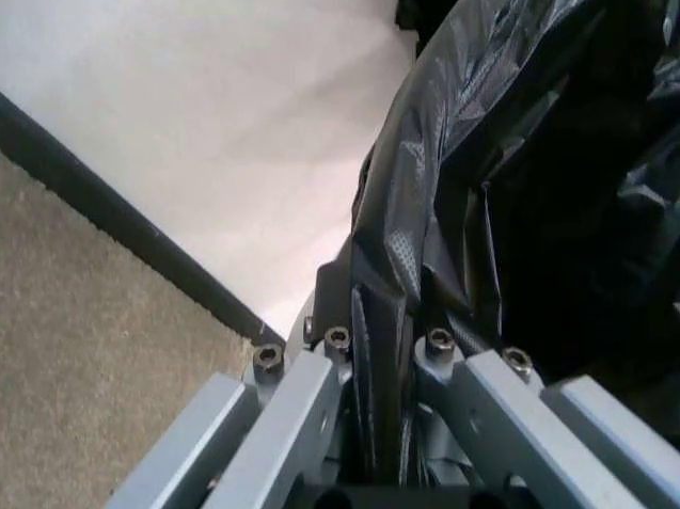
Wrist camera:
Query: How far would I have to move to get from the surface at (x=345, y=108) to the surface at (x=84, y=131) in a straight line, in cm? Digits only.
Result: 25.8
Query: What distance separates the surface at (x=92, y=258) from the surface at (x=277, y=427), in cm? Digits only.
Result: 43.7
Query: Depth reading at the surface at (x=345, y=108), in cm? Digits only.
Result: 34.6
